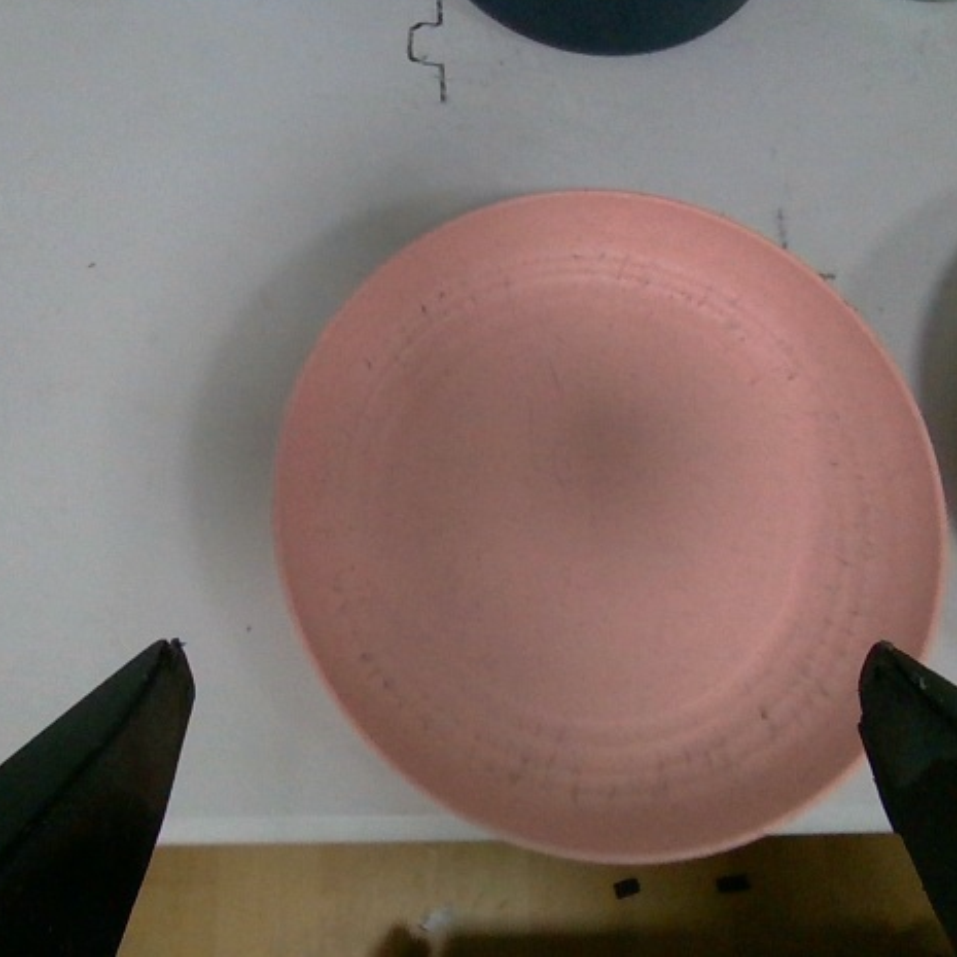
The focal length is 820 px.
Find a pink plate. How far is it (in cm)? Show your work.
Pixel: (610, 527)
Edge pixels: (436, 798), (774, 247)
Span in the image = sqrt((774 - 436)^2 + (798 - 247)^2) = 646 px
Actual span ≈ 22.4 cm
Distance = focal length * actual span / span in the image = 820 * 22.4 / 646 = 28.4 cm
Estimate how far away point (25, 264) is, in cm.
31.4
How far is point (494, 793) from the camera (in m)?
0.259
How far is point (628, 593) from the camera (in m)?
0.291
